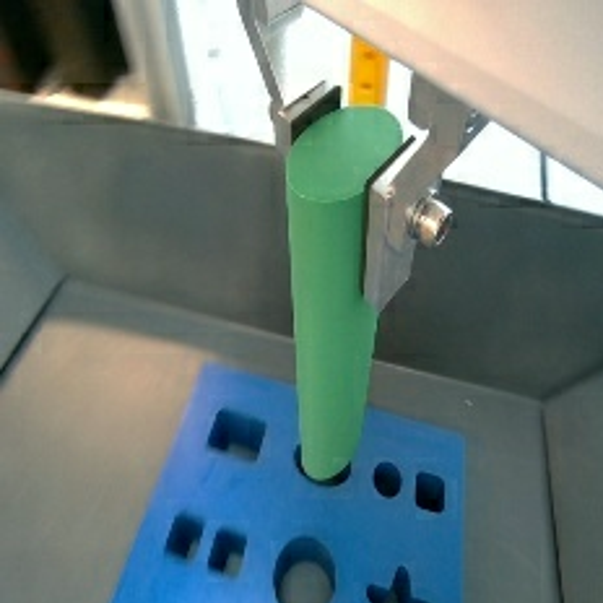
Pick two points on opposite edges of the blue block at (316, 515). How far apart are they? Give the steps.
True size: about 23.2 cm
Opposite edges: (146, 515), (461, 515)
Size in pixels = 461 - 146 = 315 px
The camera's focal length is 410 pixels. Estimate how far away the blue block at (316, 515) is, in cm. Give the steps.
Depth = focal length * true size / size in pixels = 410 * 23.2 / 315 = 30.2 cm
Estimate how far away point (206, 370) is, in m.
0.355
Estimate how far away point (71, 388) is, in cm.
39.9
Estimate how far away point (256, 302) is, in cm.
42.7
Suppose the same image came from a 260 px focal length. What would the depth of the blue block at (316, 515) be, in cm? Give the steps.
Depth = focal length * true size / size in pixels = 260 * 23.2 / 315 = 19.1 cm
